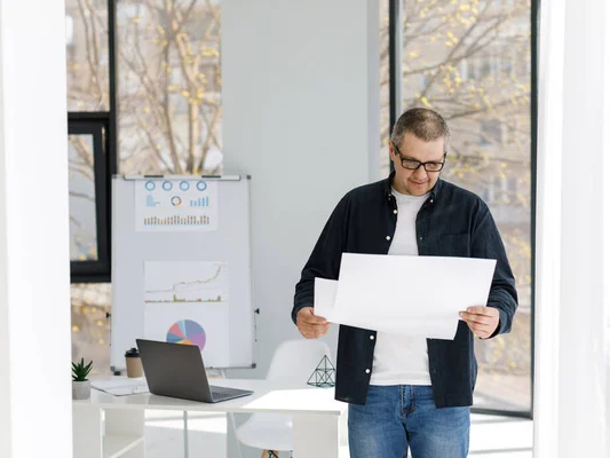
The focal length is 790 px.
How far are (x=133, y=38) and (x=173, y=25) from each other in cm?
29

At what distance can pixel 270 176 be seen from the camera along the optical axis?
15.5 feet

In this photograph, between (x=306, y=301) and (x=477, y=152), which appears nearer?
(x=306, y=301)

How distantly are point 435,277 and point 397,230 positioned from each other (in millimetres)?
278

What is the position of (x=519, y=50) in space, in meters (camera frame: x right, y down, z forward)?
(1.39, -1.16, 5.08)

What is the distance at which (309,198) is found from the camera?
185 inches

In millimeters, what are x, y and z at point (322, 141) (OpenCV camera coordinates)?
(103, -524, 4706)

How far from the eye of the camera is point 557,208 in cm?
196

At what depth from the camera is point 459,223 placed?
2290 millimetres

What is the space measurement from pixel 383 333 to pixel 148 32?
12.5 feet

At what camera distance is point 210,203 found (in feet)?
14.6

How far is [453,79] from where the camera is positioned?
5.19 metres

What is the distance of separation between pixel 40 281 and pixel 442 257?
1.18 m

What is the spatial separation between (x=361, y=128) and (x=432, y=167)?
2493 mm

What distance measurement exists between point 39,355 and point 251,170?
3.58 meters

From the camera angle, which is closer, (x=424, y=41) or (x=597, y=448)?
(x=597, y=448)

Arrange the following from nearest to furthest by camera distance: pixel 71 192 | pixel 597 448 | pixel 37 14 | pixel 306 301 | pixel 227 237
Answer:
pixel 37 14 → pixel 597 448 → pixel 306 301 → pixel 227 237 → pixel 71 192

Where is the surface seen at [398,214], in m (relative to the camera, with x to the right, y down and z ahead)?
(0.28, -0.04, 2.34)

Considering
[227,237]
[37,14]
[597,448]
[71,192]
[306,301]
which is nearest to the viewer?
[37,14]

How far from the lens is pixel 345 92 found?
469cm

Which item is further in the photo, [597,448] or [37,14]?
[597,448]

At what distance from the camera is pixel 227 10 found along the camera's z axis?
4788 mm

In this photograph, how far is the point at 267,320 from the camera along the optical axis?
4740 mm
